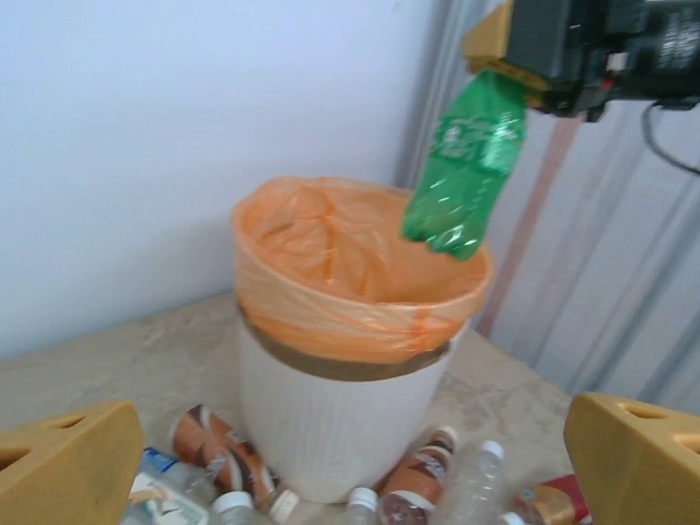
Should someone who says the green bottle @ x=479, y=131 appears right of the gripper in the wrist camera view be corrected? Answer: no
If this photo were flipped top-to-bottom, on which side would the green bottle @ x=479, y=131 appear, left or right? Answer: right
